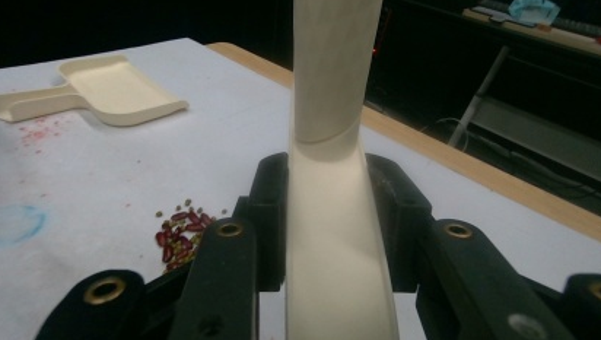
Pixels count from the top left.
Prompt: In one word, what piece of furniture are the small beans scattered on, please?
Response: Table

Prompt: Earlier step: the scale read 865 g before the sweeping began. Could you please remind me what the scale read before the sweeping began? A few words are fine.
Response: It read 865 g

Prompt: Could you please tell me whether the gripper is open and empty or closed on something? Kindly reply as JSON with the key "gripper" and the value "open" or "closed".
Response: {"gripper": "closed"}

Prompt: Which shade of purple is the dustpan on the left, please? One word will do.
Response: Cream

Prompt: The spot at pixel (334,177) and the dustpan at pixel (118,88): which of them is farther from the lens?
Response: The more distant is the dustpan.

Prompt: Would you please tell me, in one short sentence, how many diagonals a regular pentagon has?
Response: A regular pentagon has five diagonals.

